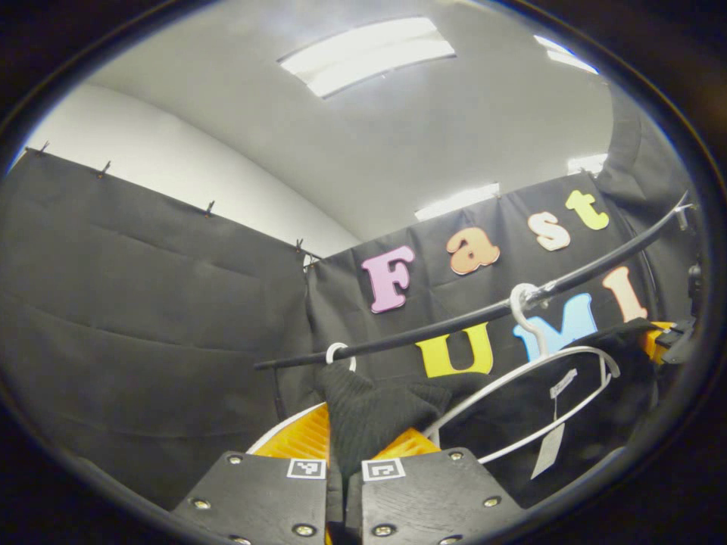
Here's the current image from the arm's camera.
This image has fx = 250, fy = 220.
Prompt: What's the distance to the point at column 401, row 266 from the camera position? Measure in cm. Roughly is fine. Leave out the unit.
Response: 118

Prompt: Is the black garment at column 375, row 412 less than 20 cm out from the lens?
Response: yes

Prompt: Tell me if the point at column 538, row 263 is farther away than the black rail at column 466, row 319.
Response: yes

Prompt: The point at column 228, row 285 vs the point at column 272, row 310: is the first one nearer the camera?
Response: yes

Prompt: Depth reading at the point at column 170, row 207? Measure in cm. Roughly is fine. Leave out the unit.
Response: 82

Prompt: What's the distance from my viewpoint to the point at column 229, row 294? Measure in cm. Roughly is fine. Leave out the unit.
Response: 91

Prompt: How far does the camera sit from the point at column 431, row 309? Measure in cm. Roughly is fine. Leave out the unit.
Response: 101

